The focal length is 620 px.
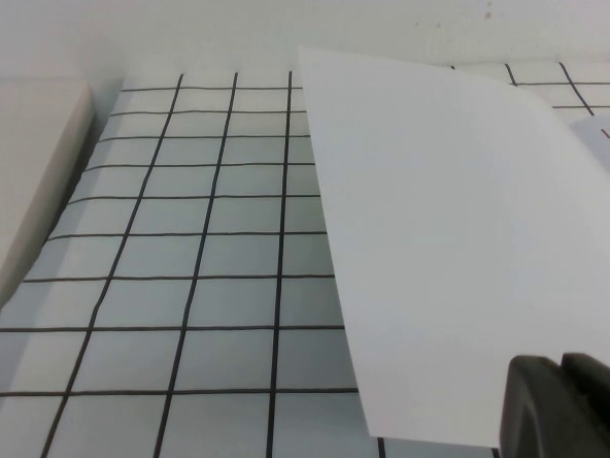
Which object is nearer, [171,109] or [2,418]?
[2,418]

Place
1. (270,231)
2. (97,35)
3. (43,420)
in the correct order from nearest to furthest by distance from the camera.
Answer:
(43,420) < (270,231) < (97,35)

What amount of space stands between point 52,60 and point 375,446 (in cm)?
44.9

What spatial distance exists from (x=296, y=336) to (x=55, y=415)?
0.124 metres

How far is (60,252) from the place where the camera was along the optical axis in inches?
15.28

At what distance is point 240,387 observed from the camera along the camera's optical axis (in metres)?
0.309

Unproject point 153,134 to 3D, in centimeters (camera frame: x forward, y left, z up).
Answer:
(49.3, 11.9, 7.4)

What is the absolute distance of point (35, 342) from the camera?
0.334 m

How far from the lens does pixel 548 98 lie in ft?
1.714

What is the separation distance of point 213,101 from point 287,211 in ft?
0.543

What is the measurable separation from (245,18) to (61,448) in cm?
38.2

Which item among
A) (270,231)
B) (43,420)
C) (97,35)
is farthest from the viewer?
(97,35)

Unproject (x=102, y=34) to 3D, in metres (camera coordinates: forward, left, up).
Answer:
(0.544, 0.174, 0.167)

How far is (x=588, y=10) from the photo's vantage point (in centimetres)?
54.5

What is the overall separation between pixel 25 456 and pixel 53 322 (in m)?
0.081

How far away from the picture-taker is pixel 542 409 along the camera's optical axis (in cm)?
9.0

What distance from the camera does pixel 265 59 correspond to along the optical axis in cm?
56.3

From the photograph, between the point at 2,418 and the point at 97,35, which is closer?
the point at 2,418

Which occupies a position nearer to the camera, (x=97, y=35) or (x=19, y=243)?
(x=19, y=243)

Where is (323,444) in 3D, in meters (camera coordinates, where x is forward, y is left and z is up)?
(0.284, -0.008, -0.099)

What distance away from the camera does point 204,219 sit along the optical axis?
1.348ft

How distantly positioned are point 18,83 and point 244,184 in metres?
0.262

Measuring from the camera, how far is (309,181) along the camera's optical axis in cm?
44.2
